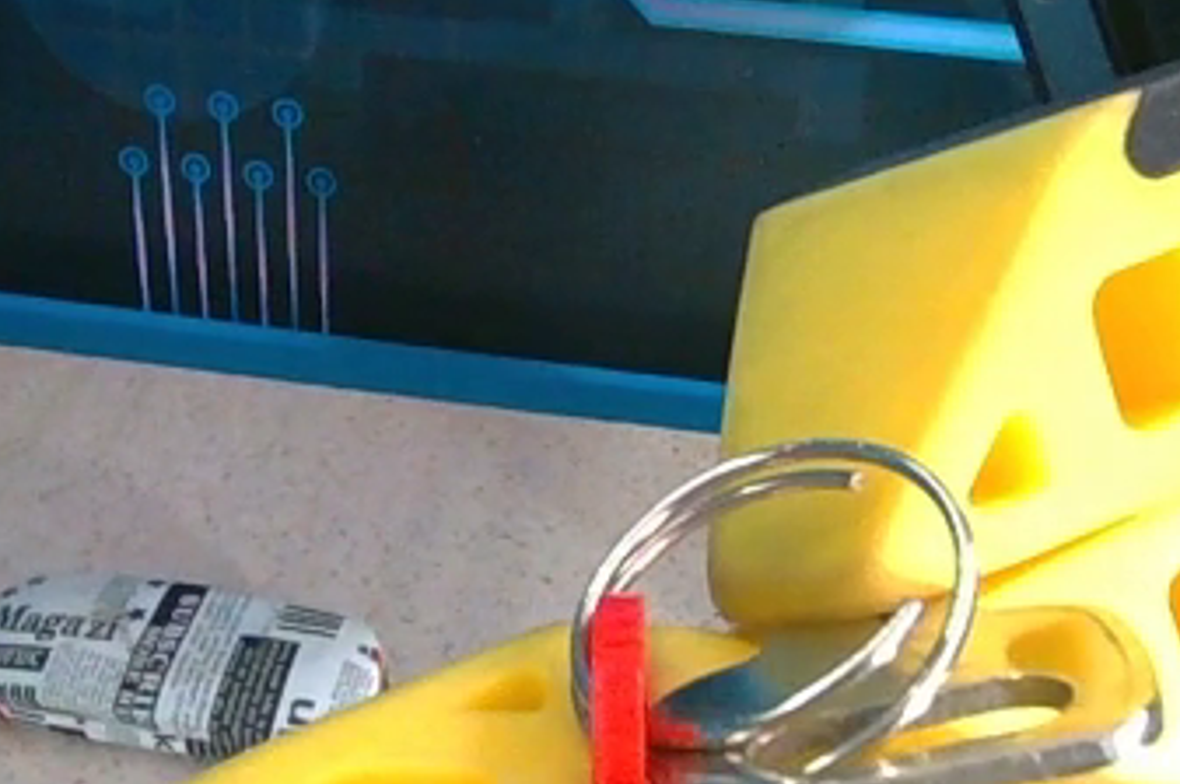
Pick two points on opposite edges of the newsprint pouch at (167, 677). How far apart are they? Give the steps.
Actual size: about 6.2 cm
Edges: (155, 750), (185, 581)
Size in pixels = sqrt((185 - 155)^2 + (750 - 581)^2) = 172 px
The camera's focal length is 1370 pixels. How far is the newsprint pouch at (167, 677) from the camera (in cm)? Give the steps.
Distance = focal length * actual size / size in pixels = 1370 * 6.2 / 172 = 49.4 cm
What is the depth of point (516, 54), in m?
0.710
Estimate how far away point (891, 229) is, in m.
0.094
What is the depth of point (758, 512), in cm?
8.8
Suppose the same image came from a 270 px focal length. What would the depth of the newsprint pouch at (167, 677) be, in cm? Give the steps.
Distance = focal length * actual size / size in pixels = 270 * 6.2 / 172 = 9.7 cm
